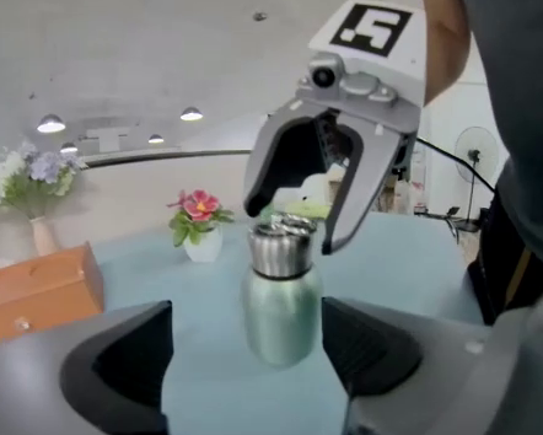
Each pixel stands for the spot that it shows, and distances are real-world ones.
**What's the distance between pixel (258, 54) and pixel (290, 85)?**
Close to 929 millimeters.

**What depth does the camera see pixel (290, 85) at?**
3442 millimeters or so.

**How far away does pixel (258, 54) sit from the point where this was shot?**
I'd estimate 3056 millimeters.

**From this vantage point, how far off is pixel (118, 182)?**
Maybe 463 millimeters.

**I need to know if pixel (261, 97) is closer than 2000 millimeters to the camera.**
no

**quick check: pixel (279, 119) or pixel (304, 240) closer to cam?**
Looks like pixel (304, 240).

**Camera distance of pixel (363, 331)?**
56 millimeters from the camera.

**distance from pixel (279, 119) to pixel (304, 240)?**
105 millimeters

